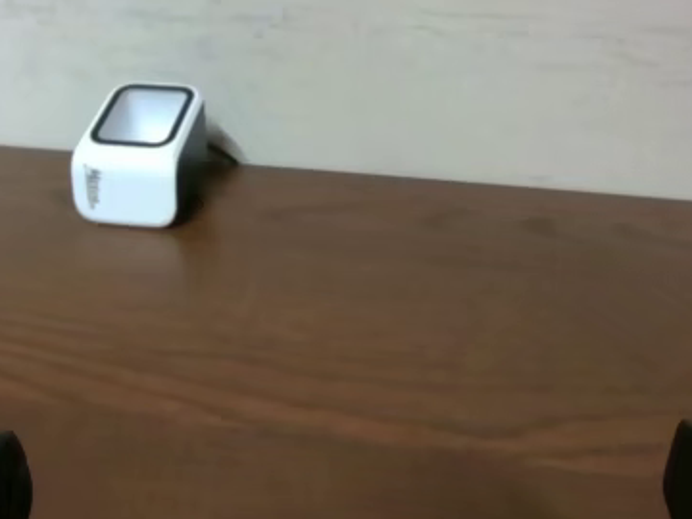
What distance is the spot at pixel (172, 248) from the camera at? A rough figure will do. ~470 mm
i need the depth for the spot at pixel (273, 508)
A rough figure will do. ~277 mm
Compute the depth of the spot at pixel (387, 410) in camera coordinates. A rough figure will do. ~331 mm
